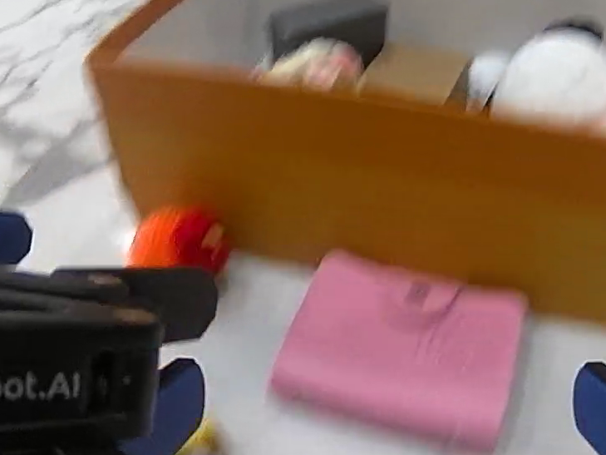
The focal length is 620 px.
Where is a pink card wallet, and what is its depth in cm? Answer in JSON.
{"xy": [394, 348], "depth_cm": 27.1}
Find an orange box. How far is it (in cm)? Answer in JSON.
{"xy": [588, 224], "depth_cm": 25.6}
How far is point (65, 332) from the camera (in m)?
0.078
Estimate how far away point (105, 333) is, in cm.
8.3
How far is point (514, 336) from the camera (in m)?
0.273
